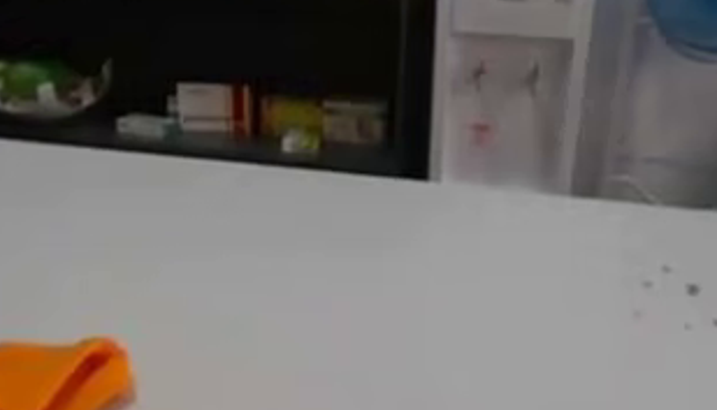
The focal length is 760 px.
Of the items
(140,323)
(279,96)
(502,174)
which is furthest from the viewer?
(279,96)

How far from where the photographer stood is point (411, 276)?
0.502 metres

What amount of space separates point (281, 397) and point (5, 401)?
12.4 centimetres

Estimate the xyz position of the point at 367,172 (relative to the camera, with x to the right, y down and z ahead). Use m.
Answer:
(0.024, -0.070, 1.727)

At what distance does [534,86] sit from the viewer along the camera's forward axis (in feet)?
4.994

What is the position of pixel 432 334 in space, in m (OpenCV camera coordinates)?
(0.044, 0.076, 0.435)

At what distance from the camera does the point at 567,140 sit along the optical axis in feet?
5.047

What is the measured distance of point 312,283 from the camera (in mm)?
494

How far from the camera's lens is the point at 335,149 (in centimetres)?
182.8

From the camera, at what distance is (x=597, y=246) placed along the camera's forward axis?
54.6 centimetres

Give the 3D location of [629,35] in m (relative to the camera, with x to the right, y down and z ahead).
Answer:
(0.618, -0.382, 1.724)

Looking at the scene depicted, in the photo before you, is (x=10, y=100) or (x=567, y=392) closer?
(x=567, y=392)

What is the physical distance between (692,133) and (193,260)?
1585mm

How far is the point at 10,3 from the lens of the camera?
82.36 inches

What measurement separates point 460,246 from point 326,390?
195 mm

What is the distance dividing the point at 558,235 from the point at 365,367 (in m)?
0.229

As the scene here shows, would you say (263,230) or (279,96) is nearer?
(263,230)

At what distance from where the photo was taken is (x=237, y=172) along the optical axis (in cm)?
68.9

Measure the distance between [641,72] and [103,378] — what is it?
1.661 meters

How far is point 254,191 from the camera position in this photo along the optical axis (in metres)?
0.646

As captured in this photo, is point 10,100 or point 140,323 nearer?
point 140,323

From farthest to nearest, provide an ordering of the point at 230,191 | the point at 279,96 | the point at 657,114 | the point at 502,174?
the point at 279,96 > the point at 657,114 > the point at 502,174 > the point at 230,191

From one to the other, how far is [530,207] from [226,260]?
0.252 meters
